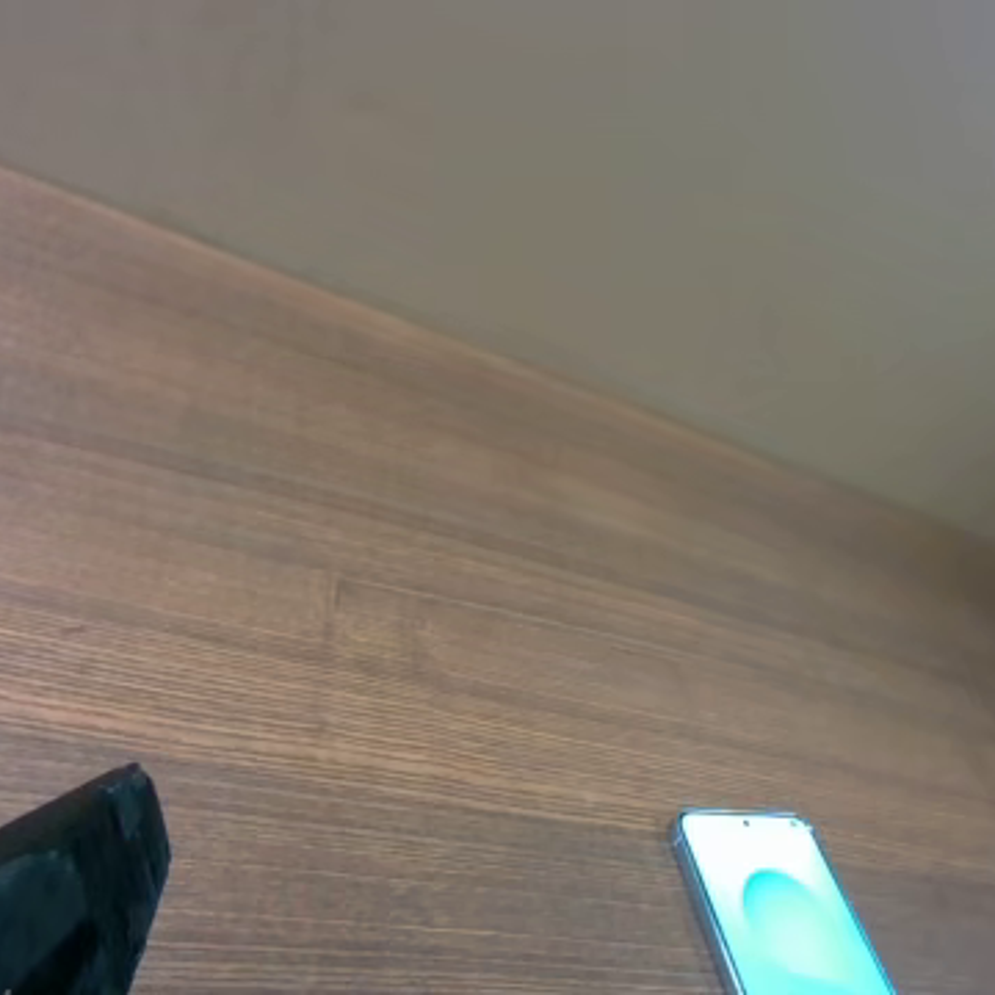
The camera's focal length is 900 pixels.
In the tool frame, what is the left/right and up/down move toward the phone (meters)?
right 0.065 m, down 0.215 m

